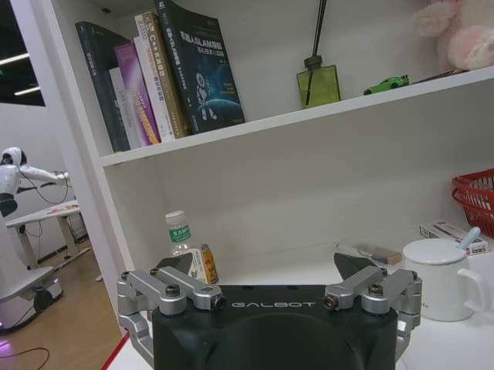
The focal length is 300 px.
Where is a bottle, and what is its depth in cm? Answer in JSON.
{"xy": [318, 82], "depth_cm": 67.8}
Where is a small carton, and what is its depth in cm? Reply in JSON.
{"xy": [441, 229], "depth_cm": 67.1}
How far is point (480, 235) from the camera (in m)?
0.650
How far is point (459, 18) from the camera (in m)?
0.568
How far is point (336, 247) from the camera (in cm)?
74.6
